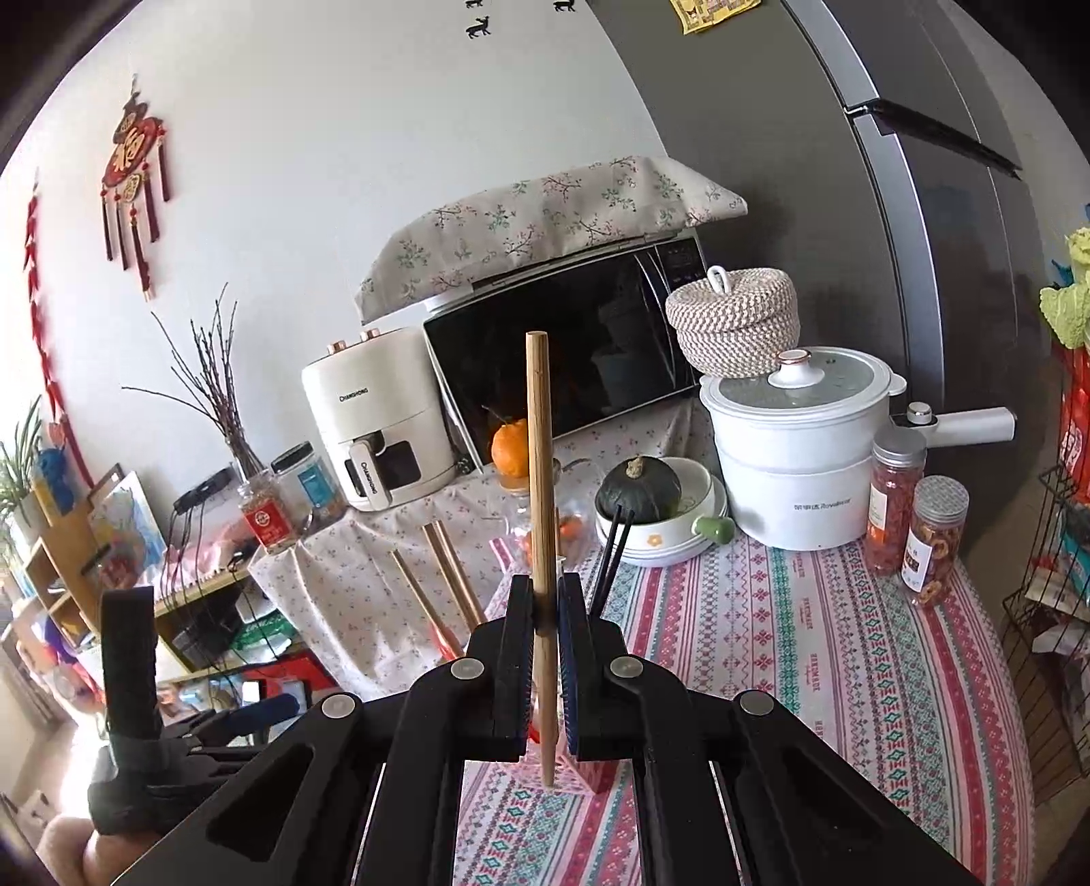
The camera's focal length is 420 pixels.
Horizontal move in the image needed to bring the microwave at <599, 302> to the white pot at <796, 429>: right.
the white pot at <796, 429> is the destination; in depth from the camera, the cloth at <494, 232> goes closer
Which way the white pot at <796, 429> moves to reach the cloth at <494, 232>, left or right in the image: left.
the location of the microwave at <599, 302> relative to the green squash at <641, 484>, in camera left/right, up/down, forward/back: 31 mm left, 266 mm up and 103 mm forward
